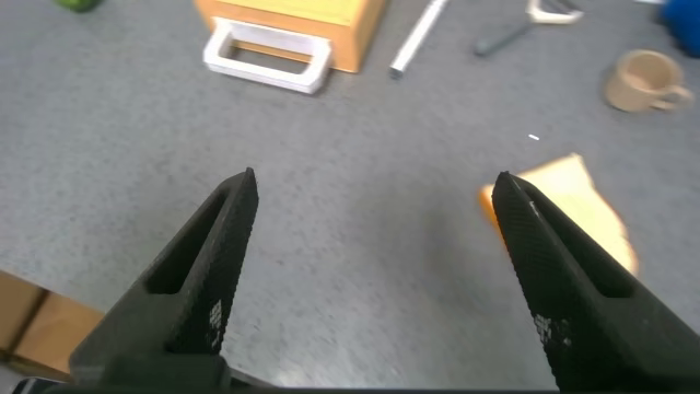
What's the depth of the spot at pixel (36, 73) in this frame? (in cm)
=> 49.0 centimeters
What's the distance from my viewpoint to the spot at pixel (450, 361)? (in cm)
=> 32.3 centimeters
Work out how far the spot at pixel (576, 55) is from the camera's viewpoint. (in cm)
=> 42.2 centimeters
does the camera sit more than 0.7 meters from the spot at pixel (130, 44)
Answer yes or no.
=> No
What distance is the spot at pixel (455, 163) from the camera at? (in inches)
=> 15.3 inches
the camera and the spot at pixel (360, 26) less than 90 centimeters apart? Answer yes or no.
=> Yes
